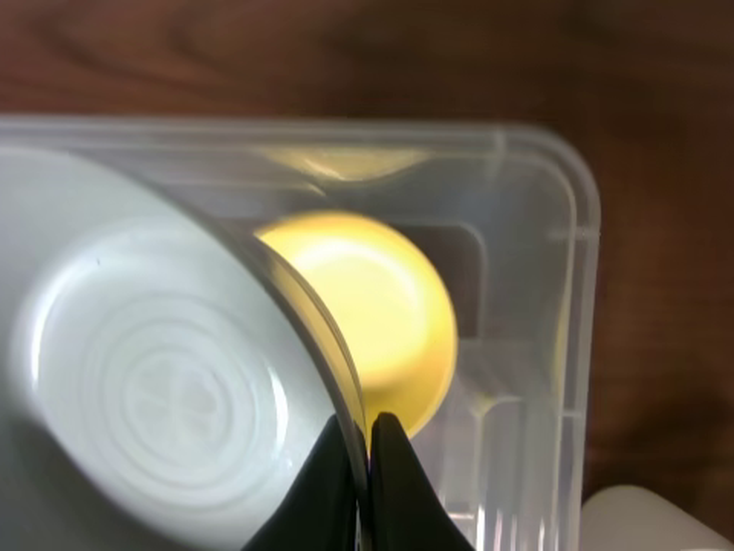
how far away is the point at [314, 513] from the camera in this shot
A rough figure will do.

roughly 0.06m

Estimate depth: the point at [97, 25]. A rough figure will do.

roughly 0.32m

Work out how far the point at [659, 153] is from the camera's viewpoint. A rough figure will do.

roughly 0.28m

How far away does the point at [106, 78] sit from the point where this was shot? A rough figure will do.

roughly 0.32m

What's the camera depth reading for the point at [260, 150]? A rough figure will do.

roughly 0.31m

